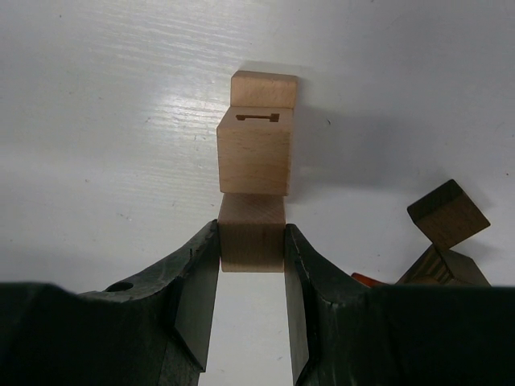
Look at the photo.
Q: Does moving the light tan cube near [253, 134] rightward, as the camera sees it, eat into the gap between it and the dark brown cube near [446, 215]?
A: yes
Q: To put a marker next to the dark brown cube near [446, 215] on the side nearest the light tan cube near [253, 134], should it go on the left or right of the dark brown cube near [446, 215] in the photo?
A: left
Q: Suppose the image is mirrored top-to-bottom; is the light tan cube near [253, 134] then positioned higher in it than the dark brown cube near [446, 215]?
A: no
